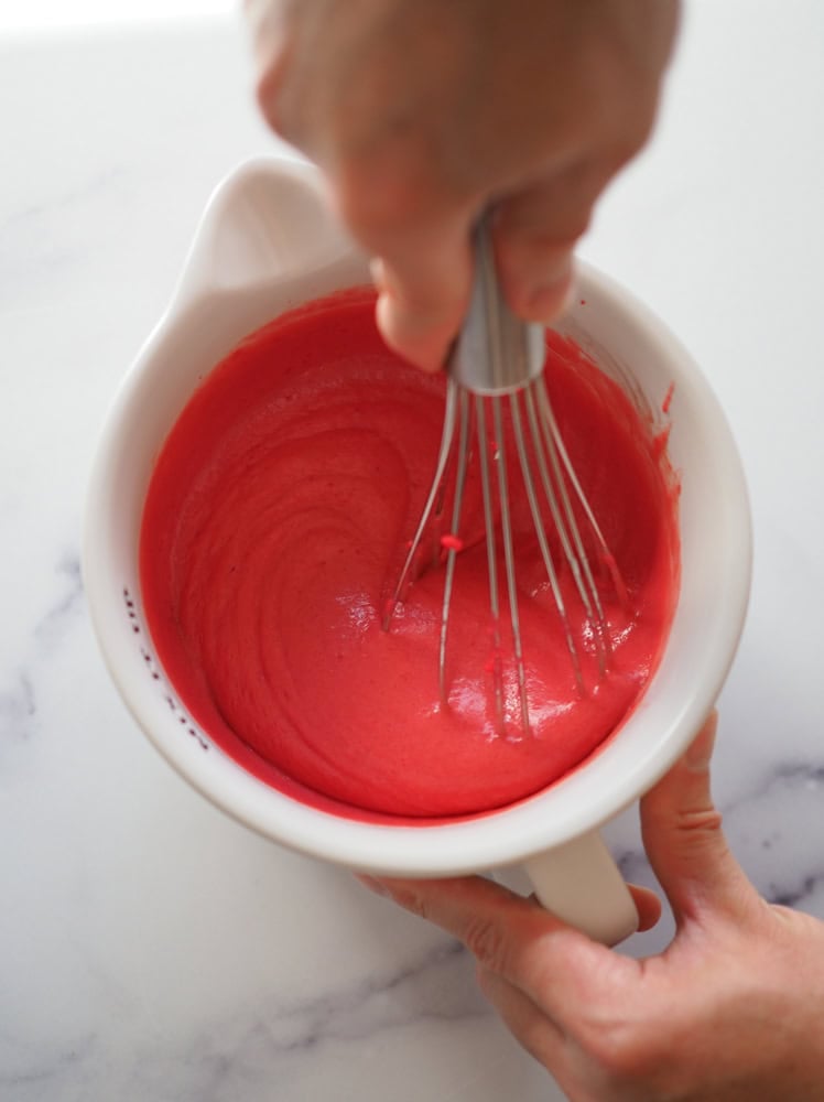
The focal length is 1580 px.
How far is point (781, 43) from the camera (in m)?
0.595
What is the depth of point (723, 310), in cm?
57.4
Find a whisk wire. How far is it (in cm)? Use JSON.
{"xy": [491, 560], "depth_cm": 47.5}
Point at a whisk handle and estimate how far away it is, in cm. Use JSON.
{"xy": [494, 333], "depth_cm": 37.9}
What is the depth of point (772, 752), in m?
0.556
